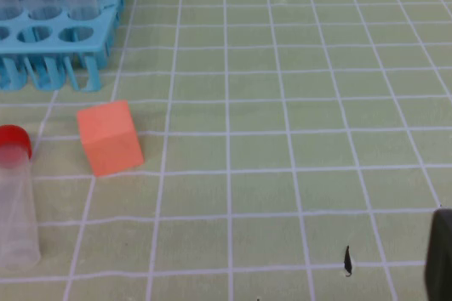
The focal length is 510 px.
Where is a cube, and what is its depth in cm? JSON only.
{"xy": [109, 139], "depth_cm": 33.8}
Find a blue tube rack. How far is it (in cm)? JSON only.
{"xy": [41, 50], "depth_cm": 38.3}
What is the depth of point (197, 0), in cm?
53.2
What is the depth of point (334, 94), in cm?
42.6
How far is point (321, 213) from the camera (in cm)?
33.6
